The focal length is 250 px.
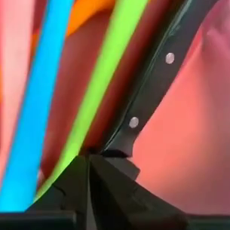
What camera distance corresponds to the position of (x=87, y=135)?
0.474 feet

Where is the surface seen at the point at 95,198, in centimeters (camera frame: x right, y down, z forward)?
(-0.7, 3.0, 8.8)

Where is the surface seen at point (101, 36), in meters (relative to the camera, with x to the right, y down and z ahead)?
(-0.008, -0.042, 0.132)

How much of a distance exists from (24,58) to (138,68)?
0.211ft

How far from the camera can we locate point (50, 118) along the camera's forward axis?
0.13m

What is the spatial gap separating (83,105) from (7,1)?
5.8 centimetres

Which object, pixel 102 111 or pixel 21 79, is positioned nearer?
pixel 21 79

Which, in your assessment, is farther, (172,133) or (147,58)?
(172,133)

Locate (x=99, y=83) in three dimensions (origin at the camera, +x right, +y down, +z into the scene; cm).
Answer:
(-0.8, -1.5, 12.1)

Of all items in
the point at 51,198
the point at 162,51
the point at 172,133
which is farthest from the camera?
the point at 172,133

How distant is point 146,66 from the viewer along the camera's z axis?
0.449 feet

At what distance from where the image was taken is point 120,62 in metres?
0.14

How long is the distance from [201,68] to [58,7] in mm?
105

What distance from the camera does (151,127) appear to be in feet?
0.56

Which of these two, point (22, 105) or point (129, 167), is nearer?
point (22, 105)

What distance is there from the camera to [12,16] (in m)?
0.10

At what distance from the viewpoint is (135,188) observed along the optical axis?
7.5cm

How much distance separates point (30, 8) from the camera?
0.332 ft

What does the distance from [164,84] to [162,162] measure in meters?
0.07

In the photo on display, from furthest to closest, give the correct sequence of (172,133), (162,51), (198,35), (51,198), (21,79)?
(172,133) > (198,35) > (162,51) > (21,79) > (51,198)

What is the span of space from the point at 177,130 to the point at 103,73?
0.09 metres

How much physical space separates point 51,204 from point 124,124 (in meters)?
0.08

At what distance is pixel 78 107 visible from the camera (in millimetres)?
138
